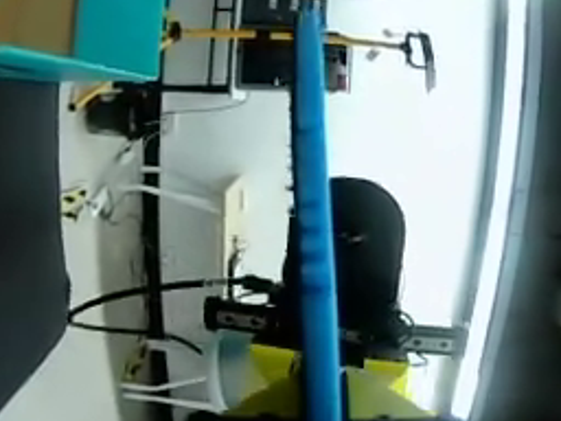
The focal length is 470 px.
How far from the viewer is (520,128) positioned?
8.980 ft

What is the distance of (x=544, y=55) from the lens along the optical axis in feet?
8.93

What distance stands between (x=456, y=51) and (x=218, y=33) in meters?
1.74

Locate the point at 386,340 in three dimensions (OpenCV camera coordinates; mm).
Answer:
(57, 71, 238)

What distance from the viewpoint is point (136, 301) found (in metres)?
3.23

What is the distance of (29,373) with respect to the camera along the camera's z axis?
0.56 meters

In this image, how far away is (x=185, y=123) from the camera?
10.348ft

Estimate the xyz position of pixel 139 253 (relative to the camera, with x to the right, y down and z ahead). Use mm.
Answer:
(-1043, 312, 3282)

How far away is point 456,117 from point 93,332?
2.78m

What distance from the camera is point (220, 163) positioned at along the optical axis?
10.450 ft

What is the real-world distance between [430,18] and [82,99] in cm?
234.9

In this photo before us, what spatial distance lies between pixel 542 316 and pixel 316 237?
373.6cm

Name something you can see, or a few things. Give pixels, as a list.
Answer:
- insole (312, 220)

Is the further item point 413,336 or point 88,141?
point 88,141

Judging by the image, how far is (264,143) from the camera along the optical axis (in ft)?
10.27

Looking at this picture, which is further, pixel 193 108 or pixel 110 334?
pixel 193 108

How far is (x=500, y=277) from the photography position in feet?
9.54

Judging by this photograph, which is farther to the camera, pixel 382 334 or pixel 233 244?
pixel 233 244
